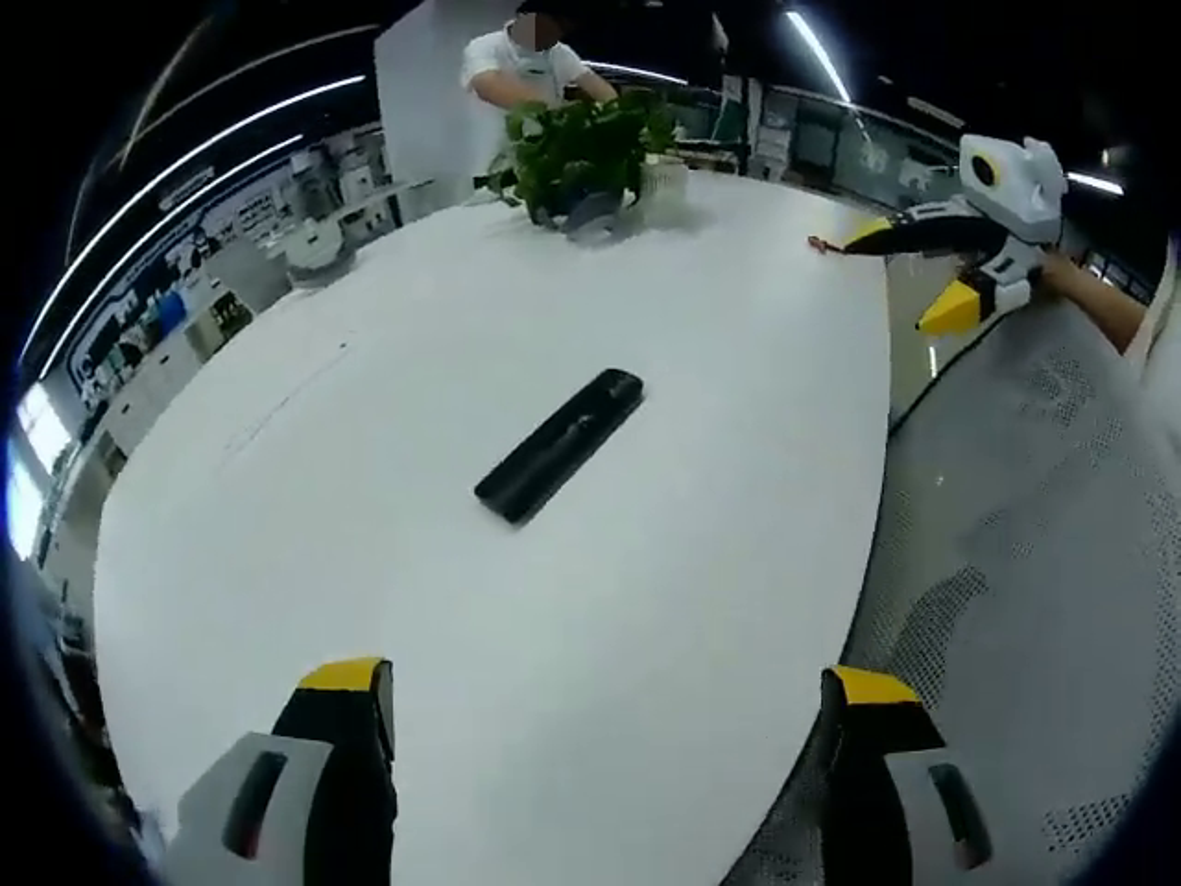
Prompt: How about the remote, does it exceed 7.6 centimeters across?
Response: no

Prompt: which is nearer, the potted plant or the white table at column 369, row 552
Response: white table

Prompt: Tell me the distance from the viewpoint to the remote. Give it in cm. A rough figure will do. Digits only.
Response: 26

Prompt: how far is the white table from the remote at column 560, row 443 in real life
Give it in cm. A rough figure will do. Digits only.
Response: 15

